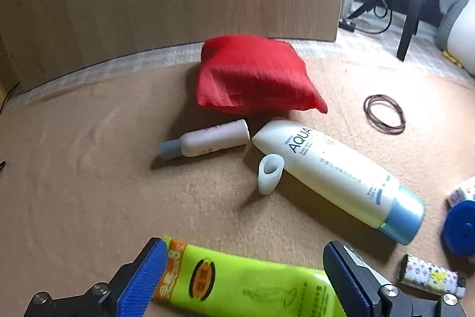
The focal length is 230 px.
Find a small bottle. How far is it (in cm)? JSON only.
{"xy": [230, 134], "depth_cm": 17.8}
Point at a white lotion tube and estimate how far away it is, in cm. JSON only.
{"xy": [327, 165], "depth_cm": 15.4}
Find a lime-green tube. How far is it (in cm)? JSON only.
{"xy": [266, 295], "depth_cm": 12.4}
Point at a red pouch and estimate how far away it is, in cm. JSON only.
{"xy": [247, 74], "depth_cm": 16.8}
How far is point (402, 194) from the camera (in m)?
0.14
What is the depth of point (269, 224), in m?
0.16
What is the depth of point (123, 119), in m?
0.21
